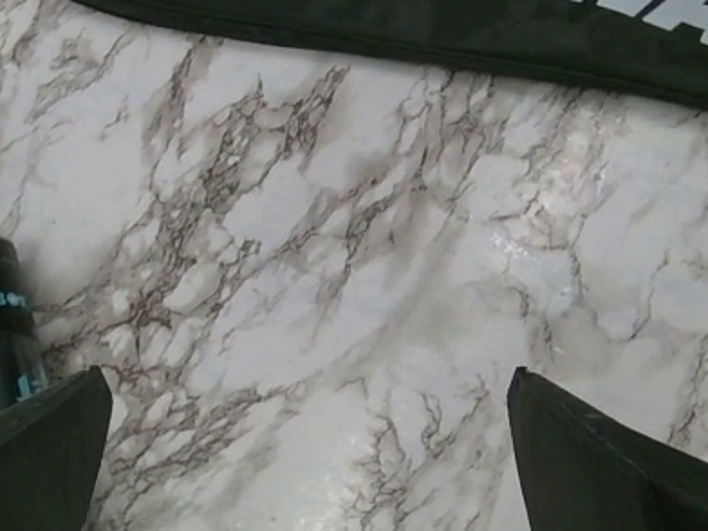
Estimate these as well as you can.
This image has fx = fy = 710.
Which would the camera see as farther away: the surface at (22,201) or the surface at (649,512)?
The surface at (22,201)
Camera-to-surface at (297,475) range?
39 centimetres
Tell me how far into the scene the surface at (602,40) sits, measured from the camera.
40 centimetres
Tell me the distance from the viewpoint to the surface at (105,282).
44 centimetres
How far off is the surface at (174,506) from whoever took this picture?
40 centimetres
How far is the surface at (244,392) from me, looking through this camera?
41 centimetres
